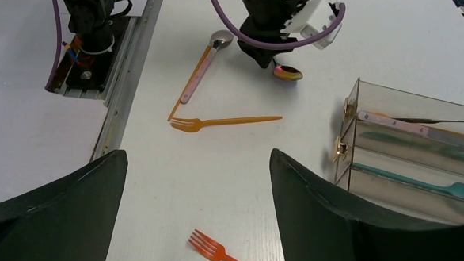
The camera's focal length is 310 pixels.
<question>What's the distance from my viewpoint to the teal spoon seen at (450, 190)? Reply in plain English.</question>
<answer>The camera sees the teal spoon seen at (450, 190) at a depth of 42.4 centimetres.</answer>
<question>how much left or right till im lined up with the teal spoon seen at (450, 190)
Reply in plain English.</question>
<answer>Relative to the jaws, the side-to-side position of the teal spoon seen at (450, 190) is 33.8 centimetres right.</answer>
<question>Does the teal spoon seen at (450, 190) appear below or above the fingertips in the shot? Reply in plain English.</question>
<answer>In the shot, the teal spoon seen at (450, 190) is below the fingertips.</answer>
